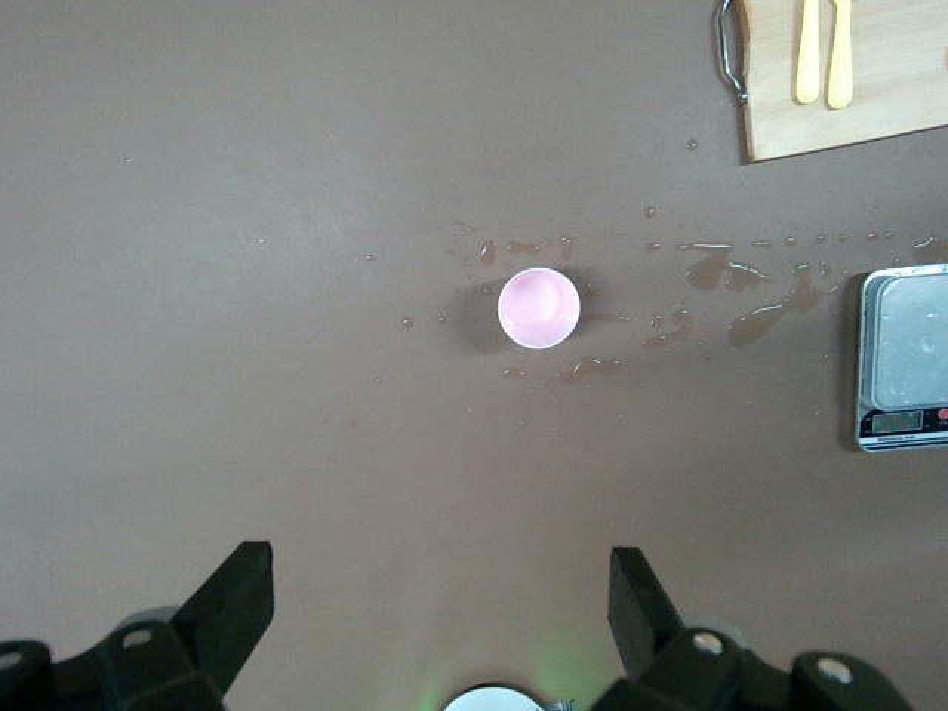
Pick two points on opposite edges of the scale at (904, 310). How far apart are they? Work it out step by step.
Actual size ≈ 20.1 cm
Edges: (901, 268), (901, 448)
Apparent size = 448 - 268 = 180 px
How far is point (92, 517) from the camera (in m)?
0.681
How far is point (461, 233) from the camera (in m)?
0.610
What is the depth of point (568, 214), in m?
0.606
